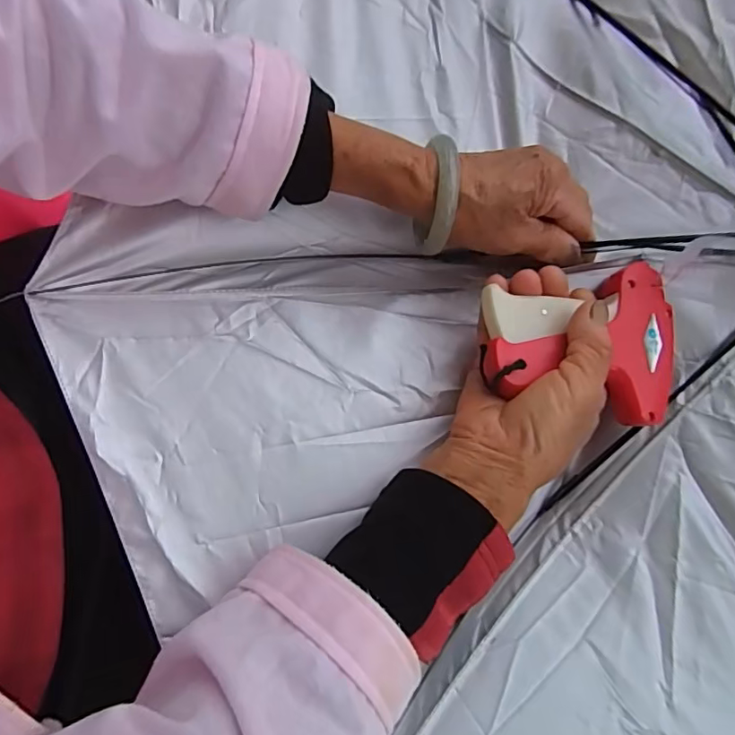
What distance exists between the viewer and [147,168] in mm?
278

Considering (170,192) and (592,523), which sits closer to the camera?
(170,192)

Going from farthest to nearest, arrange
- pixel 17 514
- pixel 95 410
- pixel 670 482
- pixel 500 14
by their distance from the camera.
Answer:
pixel 500 14 → pixel 670 482 → pixel 95 410 → pixel 17 514

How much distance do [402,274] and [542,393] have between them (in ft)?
0.45

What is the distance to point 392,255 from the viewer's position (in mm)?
383

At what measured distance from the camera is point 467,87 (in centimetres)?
37.0

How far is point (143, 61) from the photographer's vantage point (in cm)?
23.8

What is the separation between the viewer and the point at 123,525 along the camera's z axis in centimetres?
28.6

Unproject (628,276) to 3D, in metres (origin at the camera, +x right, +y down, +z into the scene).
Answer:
(0.162, -0.057, 0.331)

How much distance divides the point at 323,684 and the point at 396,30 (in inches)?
15.03

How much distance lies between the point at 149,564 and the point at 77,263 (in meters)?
0.17

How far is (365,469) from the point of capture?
328 mm

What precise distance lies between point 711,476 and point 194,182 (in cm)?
35.0

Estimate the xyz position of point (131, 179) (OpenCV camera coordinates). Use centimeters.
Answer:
(-12.5, -9.9, 28.2)

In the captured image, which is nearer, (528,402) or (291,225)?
(528,402)

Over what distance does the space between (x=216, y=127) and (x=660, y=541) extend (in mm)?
346

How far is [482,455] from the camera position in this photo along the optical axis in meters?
0.29

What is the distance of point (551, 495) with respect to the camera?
13.97 inches

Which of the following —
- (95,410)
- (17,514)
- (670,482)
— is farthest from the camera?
(670,482)

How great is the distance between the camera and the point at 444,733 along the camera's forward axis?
0.28m

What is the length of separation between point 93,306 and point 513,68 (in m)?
0.33

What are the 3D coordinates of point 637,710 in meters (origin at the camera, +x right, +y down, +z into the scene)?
(0.147, 0.186, 0.289)

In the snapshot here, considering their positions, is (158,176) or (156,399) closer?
(158,176)
